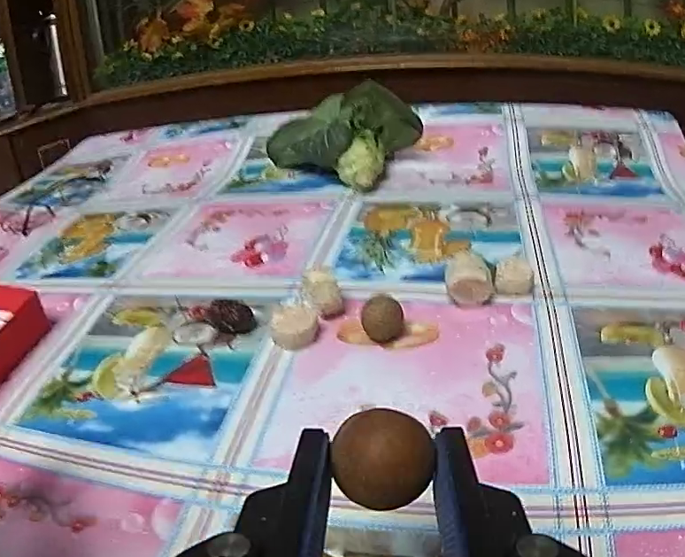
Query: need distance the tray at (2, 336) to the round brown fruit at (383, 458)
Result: 0.280 m
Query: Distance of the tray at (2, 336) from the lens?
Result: 0.281 m
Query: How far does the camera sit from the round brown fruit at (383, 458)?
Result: 0.100 m
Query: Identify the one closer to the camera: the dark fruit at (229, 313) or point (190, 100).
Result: The dark fruit at (229, 313)
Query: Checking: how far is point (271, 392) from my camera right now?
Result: 0.256 m
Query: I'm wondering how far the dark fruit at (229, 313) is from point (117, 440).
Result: 0.093 m
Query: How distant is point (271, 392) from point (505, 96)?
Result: 1.136 m
